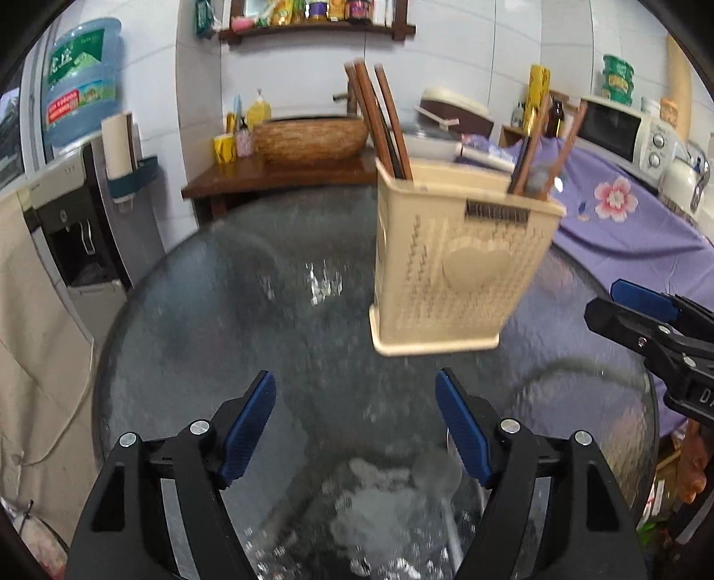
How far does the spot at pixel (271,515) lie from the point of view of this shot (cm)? Depth: 14 centimetres.
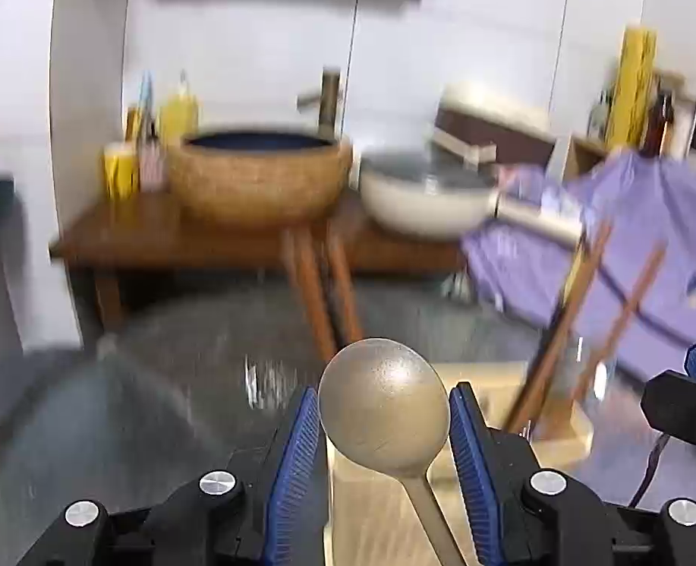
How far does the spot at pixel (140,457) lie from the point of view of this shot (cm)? Depth: 37 centimetres.
